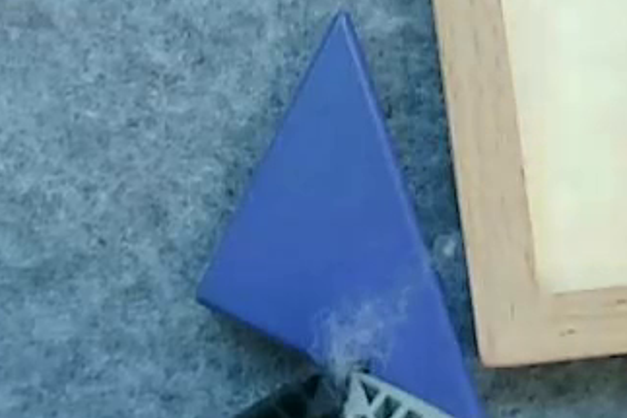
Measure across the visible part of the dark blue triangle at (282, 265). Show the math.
True size ≈ 3.2 cm
Edge pixels: (199, 294), (416, 220)
Size in the image = √((416 - 199)² + (294 - 220)²) = 229 px
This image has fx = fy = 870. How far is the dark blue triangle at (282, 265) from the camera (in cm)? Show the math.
Depth = focal length × true size / size in the image = 870 × 3.2 / 229 = 12.2 cm
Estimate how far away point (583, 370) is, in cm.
12.7
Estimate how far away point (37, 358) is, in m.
0.132
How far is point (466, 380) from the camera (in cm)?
11.9
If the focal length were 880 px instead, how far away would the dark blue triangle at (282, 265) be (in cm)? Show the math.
Depth = focal length × true size / size in the image = 880 × 3.2 / 229 = 12.3 cm
